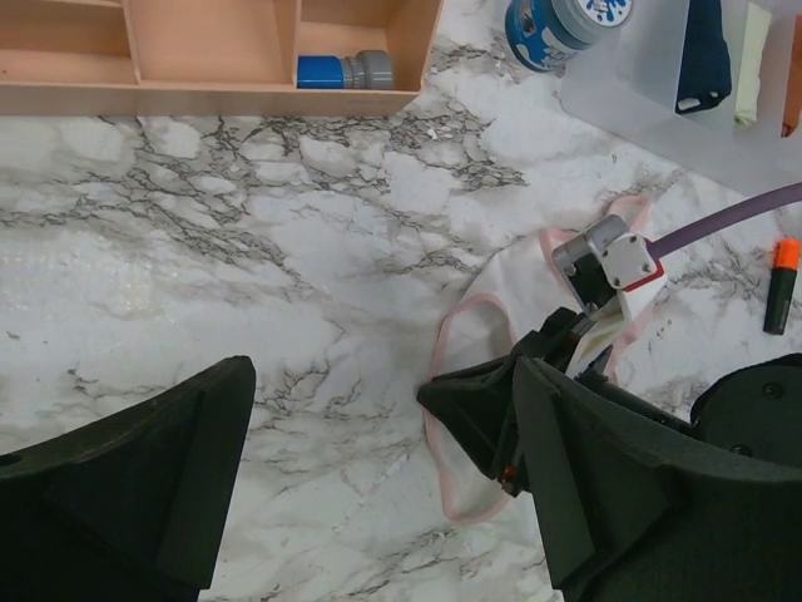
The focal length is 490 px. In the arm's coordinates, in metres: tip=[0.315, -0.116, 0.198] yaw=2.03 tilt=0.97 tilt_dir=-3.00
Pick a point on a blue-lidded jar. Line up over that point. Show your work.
Blue-lidded jar: pixel (549, 31)
Going straight down, the gripper lands at: (274, 343)
Offset right in the picture ~ 0.187 m
Offset up in the picture ~ 0.227 m
Picture right, in the arm's axes = (cos(yaw), sin(yaw)) = (cos(2.03), sin(2.03)) = (-0.443, 0.896)
Picture up, in the arm's axes = (-sin(yaw), cos(yaw)) = (-0.896, -0.443)
Move = offset right * picture right + offset up * picture up = 0.187 * (-0.443, 0.896) + 0.227 * (-0.896, -0.443) = (-0.286, 0.067) m
Target = tip + move = (0.315, -0.116) + (-0.286, 0.067) = (0.029, -0.049) m
Distance to move = sqrt((-0.286)**2 + 0.067**2) = 0.294 m
Lined up before the move (within 0.02 m)? 0.294 >= 0.02, so no
